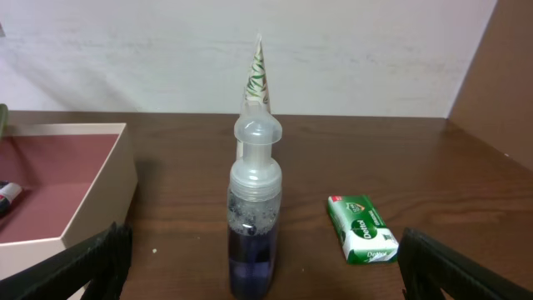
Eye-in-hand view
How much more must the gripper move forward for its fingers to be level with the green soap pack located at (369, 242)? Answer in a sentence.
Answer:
Along the gripper's pointing direction, the green soap pack located at (369, 242) lies ahead of the fingertips by 0.144 m.
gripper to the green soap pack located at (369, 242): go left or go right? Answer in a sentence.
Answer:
To reach the green soap pack located at (369, 242), the hand has to go right.
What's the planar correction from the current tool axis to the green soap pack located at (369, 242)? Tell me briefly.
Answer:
Shift 0.109 m to the right and 0.135 m down.
